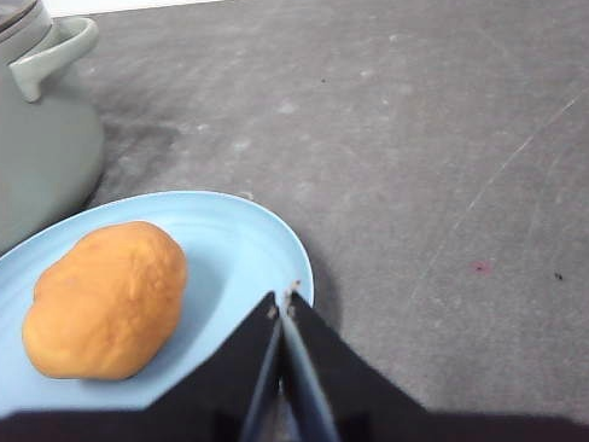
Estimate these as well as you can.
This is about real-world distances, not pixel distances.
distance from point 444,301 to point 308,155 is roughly 16.9 cm
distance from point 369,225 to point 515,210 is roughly 8.4 cm
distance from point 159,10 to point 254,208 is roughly 57.4 cm
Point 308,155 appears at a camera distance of 40.6 cm.
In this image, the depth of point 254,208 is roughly 32.5 cm.
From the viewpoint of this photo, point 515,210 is 31.9 cm away.
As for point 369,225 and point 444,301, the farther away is point 369,225.
